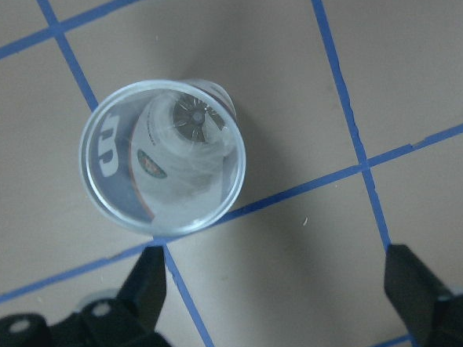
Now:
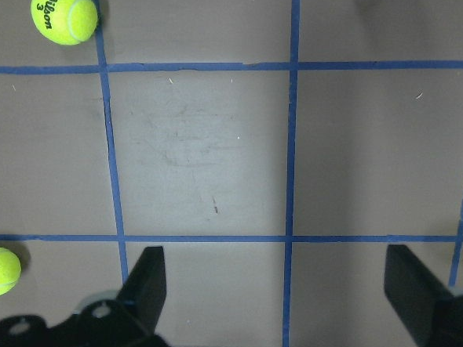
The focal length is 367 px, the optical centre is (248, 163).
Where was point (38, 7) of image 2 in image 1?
out of view
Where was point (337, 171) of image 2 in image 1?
[256, 321]
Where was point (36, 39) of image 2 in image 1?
out of view
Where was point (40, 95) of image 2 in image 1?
out of view
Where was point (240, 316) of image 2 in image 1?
out of view
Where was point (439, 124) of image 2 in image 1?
[339, 239]
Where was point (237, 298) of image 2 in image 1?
out of view
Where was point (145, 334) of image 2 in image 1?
on the gripper
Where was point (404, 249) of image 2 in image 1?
on the gripper
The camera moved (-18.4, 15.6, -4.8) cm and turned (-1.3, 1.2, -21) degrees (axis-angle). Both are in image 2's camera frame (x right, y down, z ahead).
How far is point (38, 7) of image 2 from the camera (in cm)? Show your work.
In image 1: out of view, so can't triangulate
Depth by eye ≈ 38.2 cm
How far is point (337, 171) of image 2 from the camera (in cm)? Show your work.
In image 1: (256, 321)
Lens distortion: small
With the camera's turn undone = (256, 321) rotated by (1.3, -1.2, 21) degrees = (193, 303)
Parallax in x = 193 − 337 = -144 px
Pixels from centre = 193 − 248 = -55 px
Depth = (focal length × move right − pixels from centre × move ahead) ÷ parallax = (367 × (-18.4) − (-55) × (-4.8)) ÷ (-144) = (-6752.8 − 264) ÷ (-144) = -7016.8 ÷ (-144) = 48.7 cm
